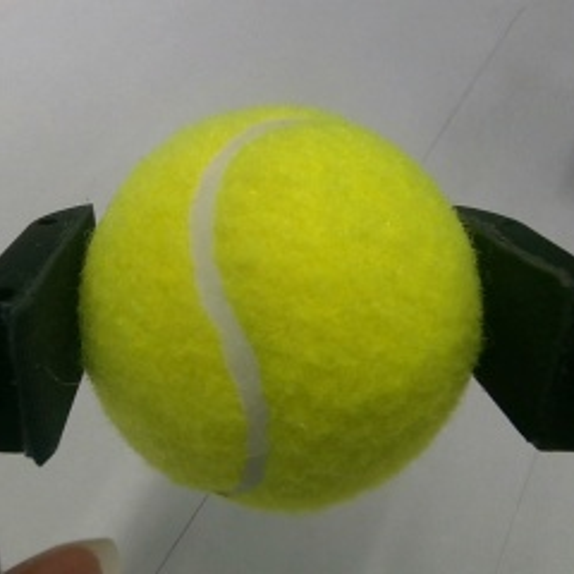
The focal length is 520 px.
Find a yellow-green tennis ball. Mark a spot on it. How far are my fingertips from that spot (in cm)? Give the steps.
Where the fingertips would meet: at (259, 264), depth ≈ 10.8 cm
Yellow-green tennis ball: at (281, 283), depth ≈ 7.1 cm
Ahead = object depth − fingertip depth = 7.1 − 10.8 = -3.7 cm
Right of the fingertips ≈ 0.1 cm
Down from the fingertips ≈ 0.4 cm
Total distance = √(ahead² + right² + down²) = √((-3.7)² + 0.1² + 0.4²) = 3.7 cm
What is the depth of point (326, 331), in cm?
7.1
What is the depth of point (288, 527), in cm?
16.8
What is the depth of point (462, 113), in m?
0.274
